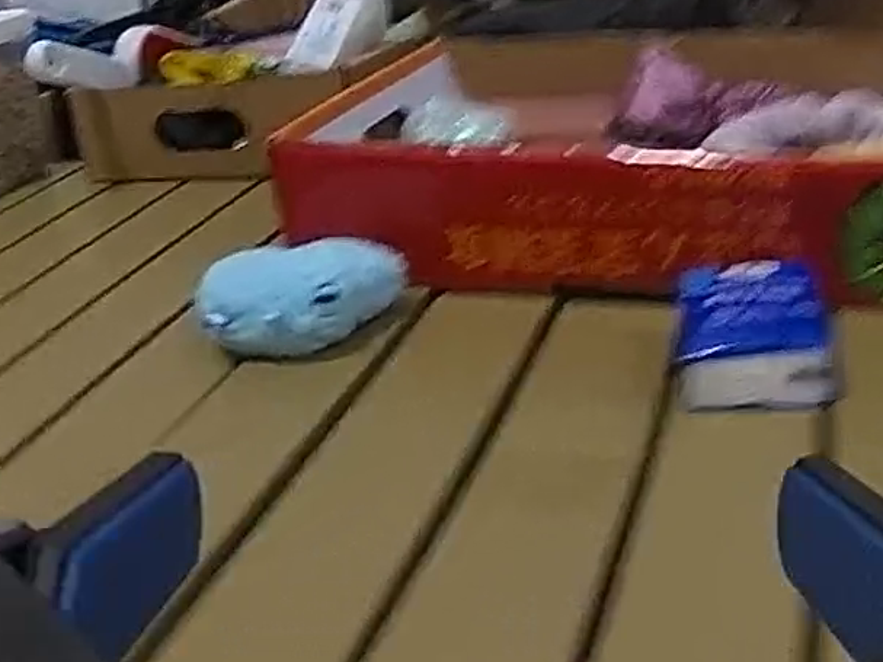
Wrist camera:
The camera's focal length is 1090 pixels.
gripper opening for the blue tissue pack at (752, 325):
5.6 centimetres.
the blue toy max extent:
8.9 centimetres.
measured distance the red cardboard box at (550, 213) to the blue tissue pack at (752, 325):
11.3 centimetres.
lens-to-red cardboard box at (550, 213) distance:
46.0 centimetres.
